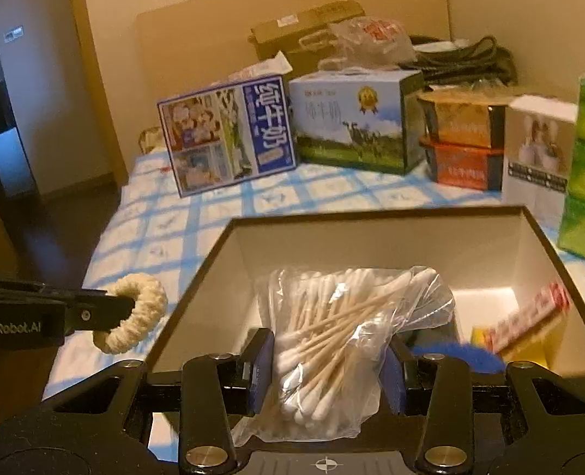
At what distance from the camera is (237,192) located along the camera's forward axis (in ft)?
2.829

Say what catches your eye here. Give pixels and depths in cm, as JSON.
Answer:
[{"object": "doorway", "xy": [0, 83], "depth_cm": 229.2}, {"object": "red-striped packet", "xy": [529, 317], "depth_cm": 30.2}, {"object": "box", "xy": [578, 295], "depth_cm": 26.2}]

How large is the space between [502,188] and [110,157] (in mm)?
1574

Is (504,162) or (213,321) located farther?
(504,162)

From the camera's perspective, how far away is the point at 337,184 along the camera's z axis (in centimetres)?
80.9

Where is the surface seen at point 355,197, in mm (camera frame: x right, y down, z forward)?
(115, -74, 747)

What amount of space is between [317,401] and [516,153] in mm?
579

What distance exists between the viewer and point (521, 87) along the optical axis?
1104 millimetres

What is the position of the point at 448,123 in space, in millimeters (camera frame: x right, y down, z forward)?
(276, -206, 674)

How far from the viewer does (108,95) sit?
1.522 meters

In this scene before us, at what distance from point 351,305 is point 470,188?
0.654 meters

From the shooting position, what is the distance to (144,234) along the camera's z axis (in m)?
0.759

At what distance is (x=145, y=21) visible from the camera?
136.5 cm

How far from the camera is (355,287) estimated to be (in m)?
0.145

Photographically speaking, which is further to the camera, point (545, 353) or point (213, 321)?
point (213, 321)

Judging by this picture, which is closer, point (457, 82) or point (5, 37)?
point (457, 82)

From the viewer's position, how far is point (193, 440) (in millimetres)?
63

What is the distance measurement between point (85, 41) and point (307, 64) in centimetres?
96.5
